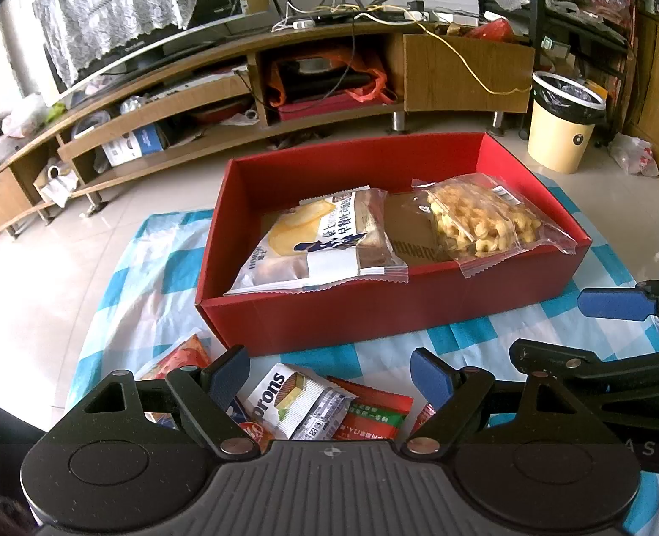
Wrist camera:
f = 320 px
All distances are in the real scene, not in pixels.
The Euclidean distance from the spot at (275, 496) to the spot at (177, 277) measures 28cm.
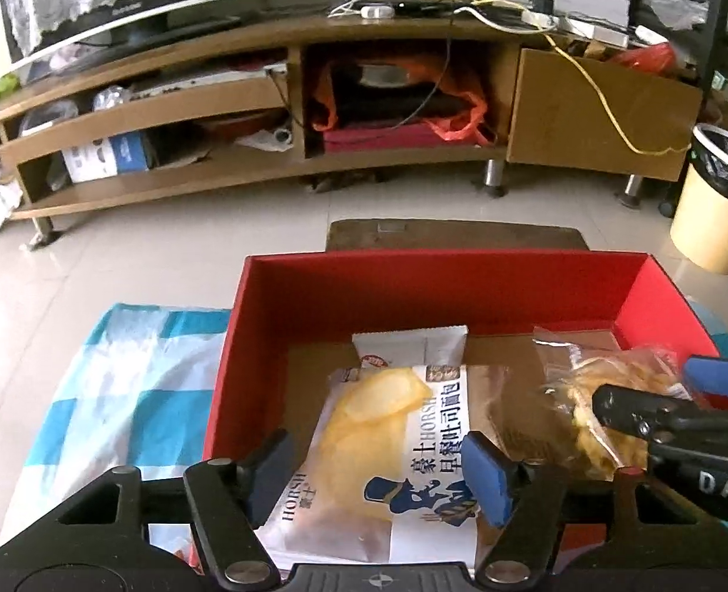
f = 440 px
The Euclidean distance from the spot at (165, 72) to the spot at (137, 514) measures 89cm.
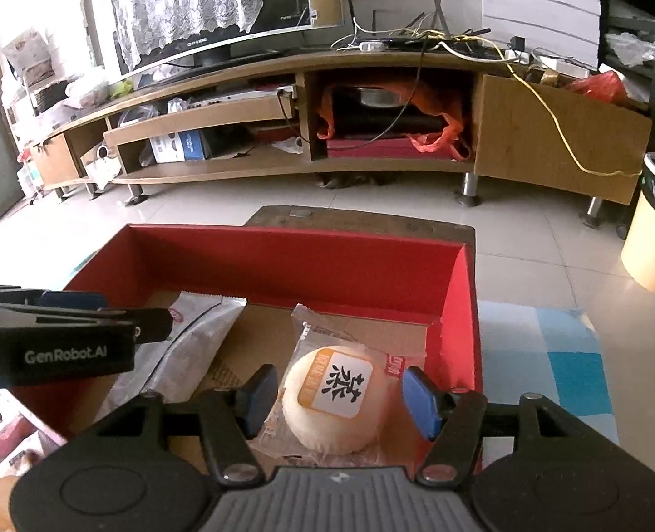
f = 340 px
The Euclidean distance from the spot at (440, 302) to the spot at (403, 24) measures 99cm.
